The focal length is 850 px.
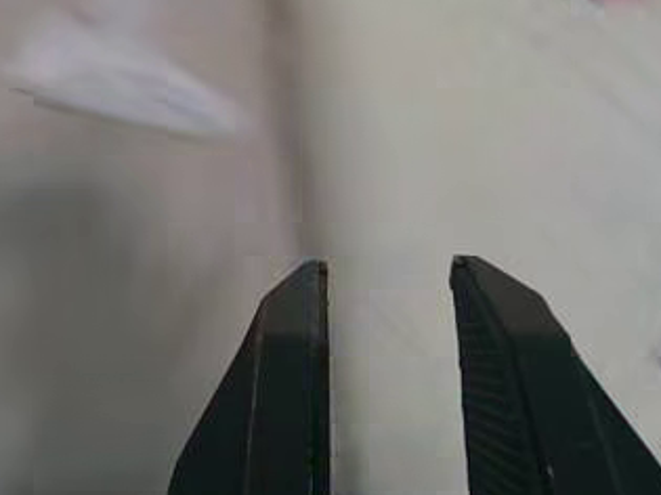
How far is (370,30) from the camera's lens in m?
0.310

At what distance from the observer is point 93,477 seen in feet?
1.070

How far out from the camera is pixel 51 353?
319 millimetres

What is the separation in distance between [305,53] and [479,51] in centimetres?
6.6

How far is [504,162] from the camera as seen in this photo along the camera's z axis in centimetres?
31.3

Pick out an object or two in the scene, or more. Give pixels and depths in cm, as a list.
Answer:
- scrap (122, 78): 32.5 cm

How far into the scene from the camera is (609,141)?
322mm

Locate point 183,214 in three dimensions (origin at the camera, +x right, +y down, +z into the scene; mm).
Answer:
(-58, -13, 334)

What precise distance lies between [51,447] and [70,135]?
4.71 inches

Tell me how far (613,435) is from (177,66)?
283 millimetres

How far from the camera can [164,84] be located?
328 millimetres

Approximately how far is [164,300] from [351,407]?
8.2 centimetres

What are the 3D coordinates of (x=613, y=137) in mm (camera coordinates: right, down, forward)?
(108, -42, 323)

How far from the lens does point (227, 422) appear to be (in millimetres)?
80

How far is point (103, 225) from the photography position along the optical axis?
1.075ft
